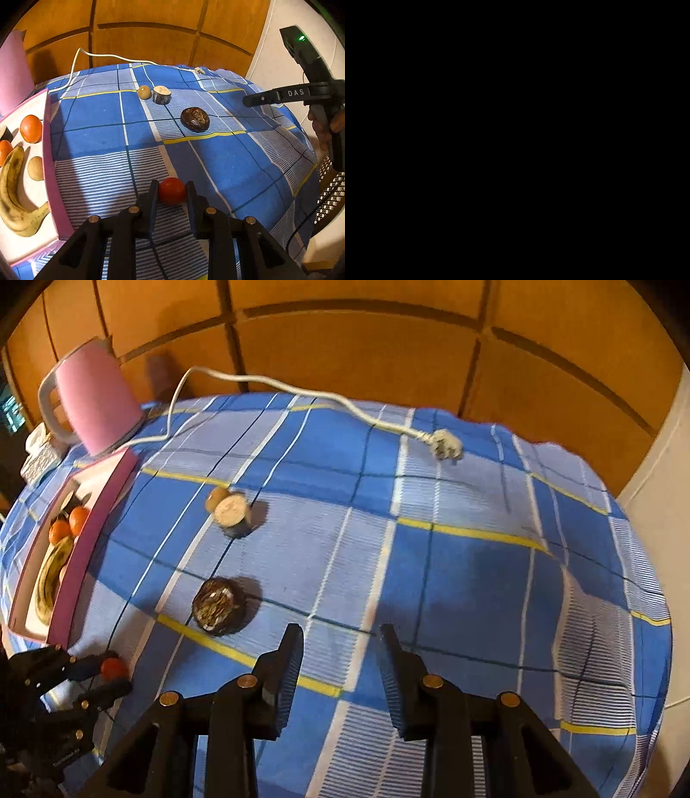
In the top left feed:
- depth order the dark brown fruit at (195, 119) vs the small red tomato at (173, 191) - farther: The dark brown fruit.
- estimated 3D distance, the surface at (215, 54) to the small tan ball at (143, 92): 0.47 metres.
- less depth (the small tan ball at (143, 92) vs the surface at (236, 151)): The surface at (236, 151).
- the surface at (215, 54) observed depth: 0.46 metres.
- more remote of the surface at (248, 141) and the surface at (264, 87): The surface at (264, 87).
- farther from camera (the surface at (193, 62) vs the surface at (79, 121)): The surface at (193, 62).
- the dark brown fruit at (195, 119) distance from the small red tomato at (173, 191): 0.11 metres.
